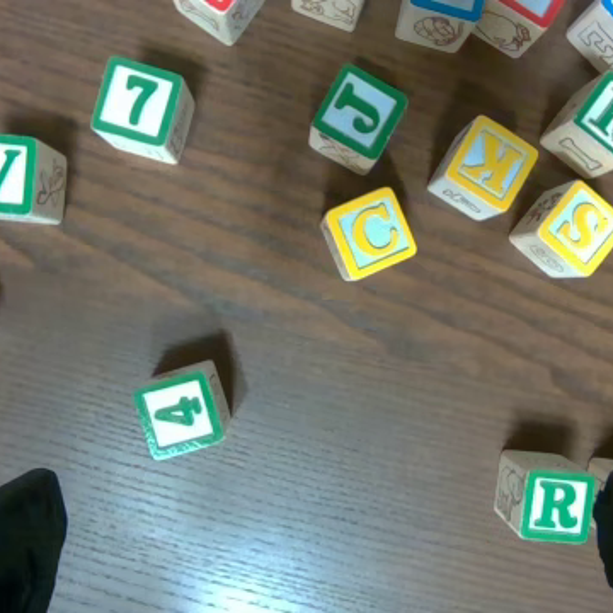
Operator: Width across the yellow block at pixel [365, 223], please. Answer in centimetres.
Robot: 3.1 centimetres
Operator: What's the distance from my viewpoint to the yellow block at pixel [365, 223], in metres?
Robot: 0.222 metres
